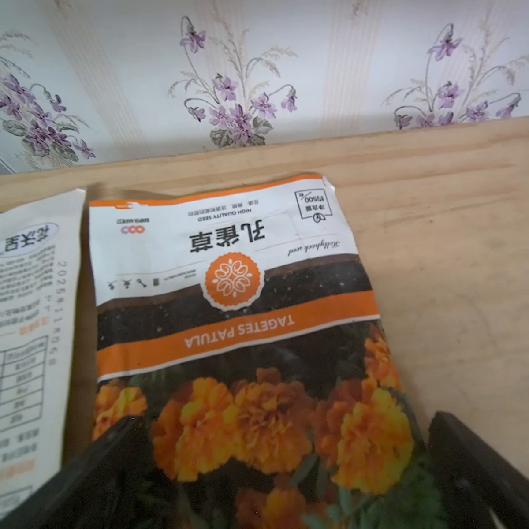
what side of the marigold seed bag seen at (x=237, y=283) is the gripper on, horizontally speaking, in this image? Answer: Right.
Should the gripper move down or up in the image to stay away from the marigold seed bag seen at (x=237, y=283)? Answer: Down.
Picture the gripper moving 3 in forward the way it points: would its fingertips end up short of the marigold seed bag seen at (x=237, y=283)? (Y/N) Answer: N.
